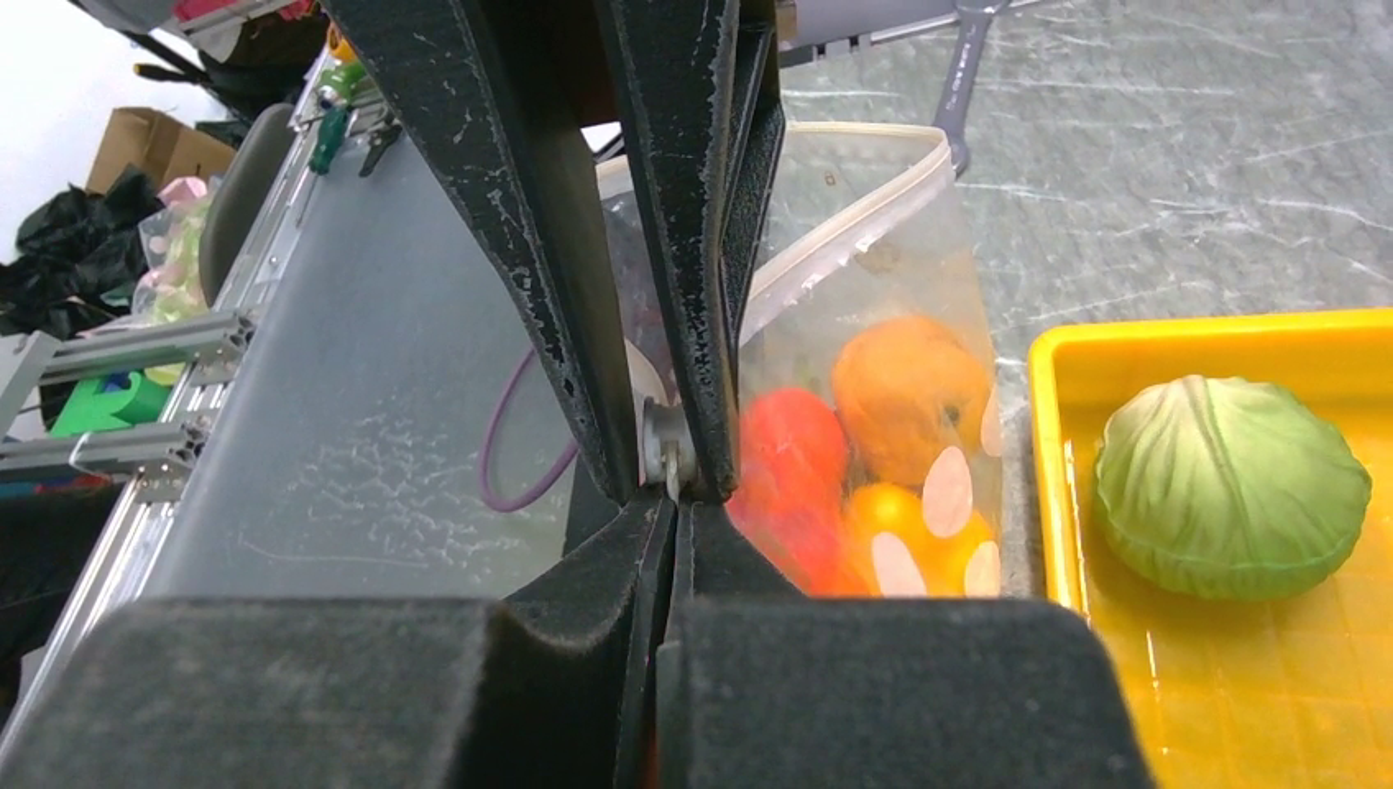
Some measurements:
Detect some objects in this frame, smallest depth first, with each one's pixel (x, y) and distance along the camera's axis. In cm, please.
1. green cabbage: [1232, 489]; 27.6 cm
2. yellow plastic tray: [1298, 692]; 30.5 cm
3. grey wrench: [958, 87]; 54.1 cm
4. green handled screwdriver: [332, 130]; 81.0 cm
5. black plastic bag: [81, 262]; 193.9 cm
6. cardboard box: [150, 140]; 209.9 cm

